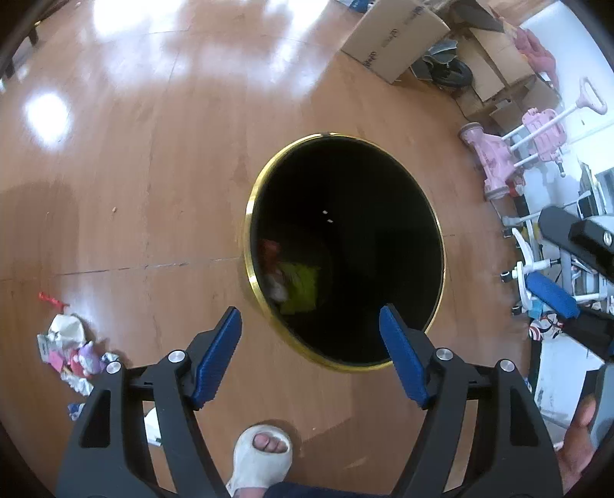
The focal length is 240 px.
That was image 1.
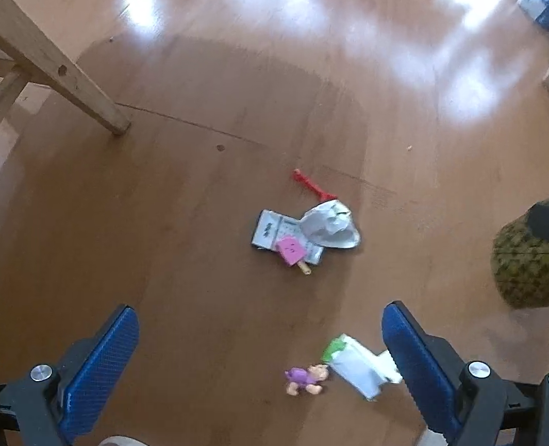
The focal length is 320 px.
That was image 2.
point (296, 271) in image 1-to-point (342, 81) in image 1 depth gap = 0.233m.
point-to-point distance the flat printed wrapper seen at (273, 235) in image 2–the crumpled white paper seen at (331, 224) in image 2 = 0.085m.
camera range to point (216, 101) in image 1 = 0.449m.
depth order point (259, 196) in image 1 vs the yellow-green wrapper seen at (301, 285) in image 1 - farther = The yellow-green wrapper seen at (301, 285) in image 1.
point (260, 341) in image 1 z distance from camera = 0.395m.
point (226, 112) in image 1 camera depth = 0.455m.
